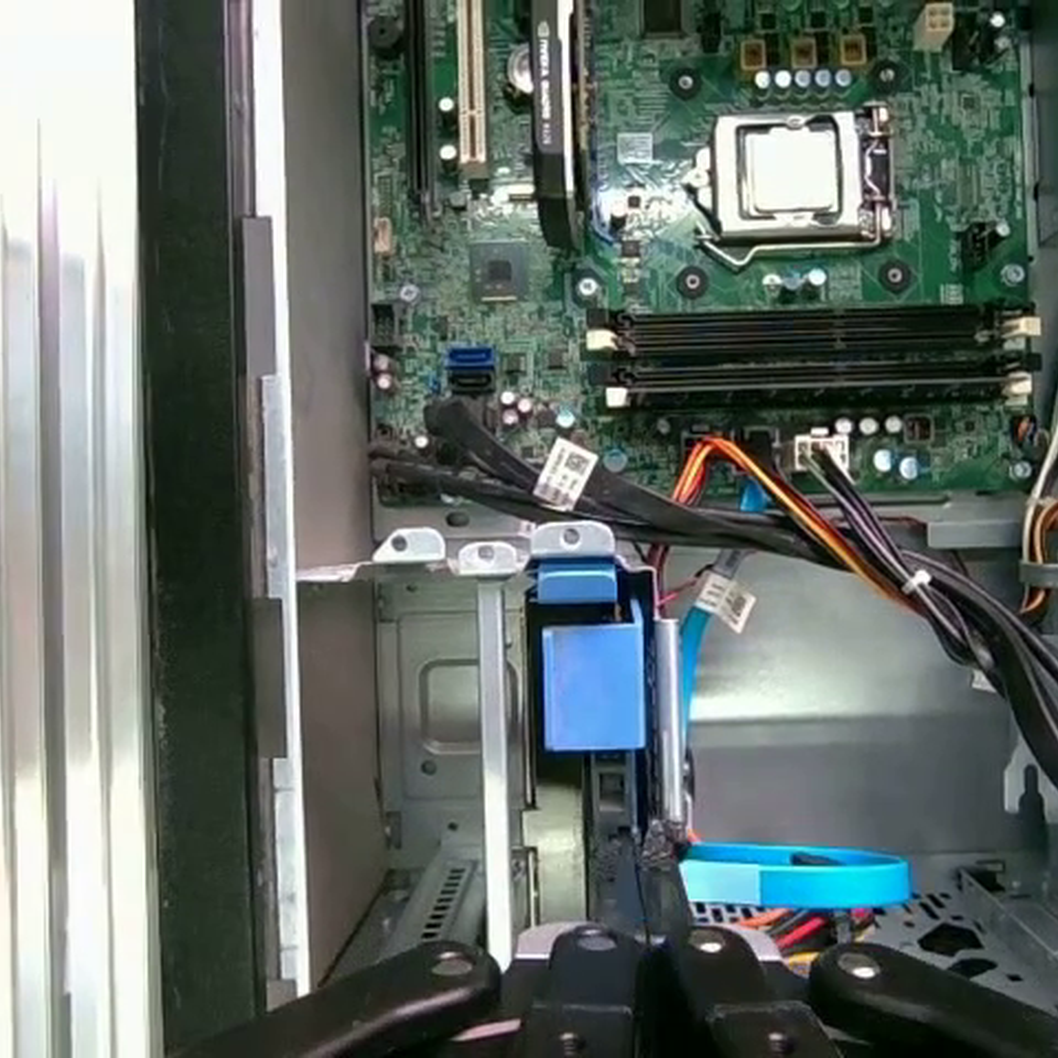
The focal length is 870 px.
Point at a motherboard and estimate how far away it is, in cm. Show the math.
Position in the image: (673, 221)
Endpoints: (371, 247), (1028, 247)
Apparent size = 1028 − 371 = 657 px
Physical size ≈ 24.3 cm
Distance = focal length × physical size ÷ apparent size = 870 × 24.3 ÷ 657 = 32.2 cm
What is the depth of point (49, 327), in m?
0.346
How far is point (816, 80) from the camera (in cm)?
32.0
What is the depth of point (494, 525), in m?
0.333
